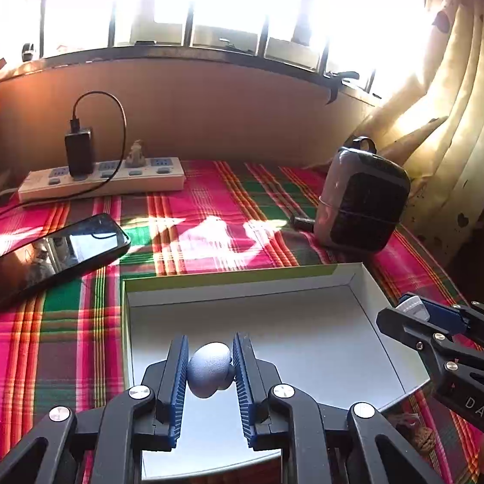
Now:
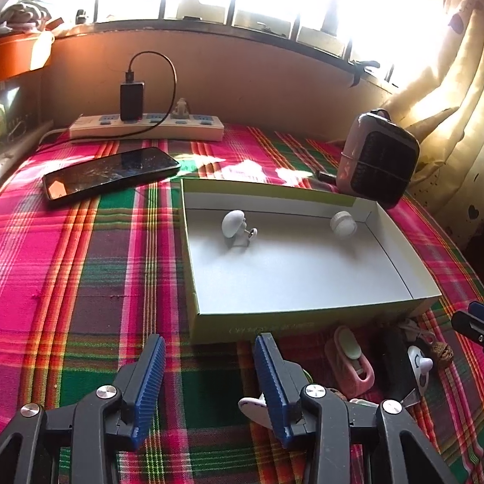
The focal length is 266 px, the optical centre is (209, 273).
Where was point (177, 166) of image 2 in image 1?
[126, 243]
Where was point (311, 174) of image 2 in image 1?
[285, 223]
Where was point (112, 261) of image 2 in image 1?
[61, 385]
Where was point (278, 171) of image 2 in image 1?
[246, 226]
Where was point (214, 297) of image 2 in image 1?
hidden
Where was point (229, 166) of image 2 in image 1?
[189, 230]
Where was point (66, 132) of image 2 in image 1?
[16, 194]
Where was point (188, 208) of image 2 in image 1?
[138, 307]
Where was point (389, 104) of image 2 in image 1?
[371, 119]
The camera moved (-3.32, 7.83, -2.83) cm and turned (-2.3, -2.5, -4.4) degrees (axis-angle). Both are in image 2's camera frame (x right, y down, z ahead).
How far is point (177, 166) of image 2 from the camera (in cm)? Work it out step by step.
Match in image 1: (126, 243)
Lens distortion: too large to triangulate
Depth ≈ 29.5 cm
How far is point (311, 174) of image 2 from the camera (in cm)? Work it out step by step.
Match in image 1: (285, 223)
Lens distortion: too large to triangulate
Depth ≈ 36.7 cm
